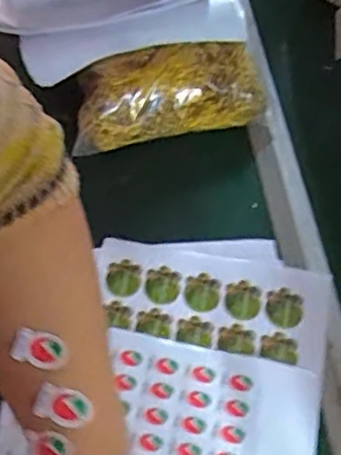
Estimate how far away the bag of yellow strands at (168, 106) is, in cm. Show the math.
Edge pixels: (79, 108), (259, 75)
Real size ~ 18.6 cm
Size in pixels = sqrt((259 - 79)**2 + (108 - 75)**2) = 183 px
Focal length ~ 630 px
Distance from the camera = focal length * real size / size in pixels = 630 * 18.6 / 183 = 64.0 cm
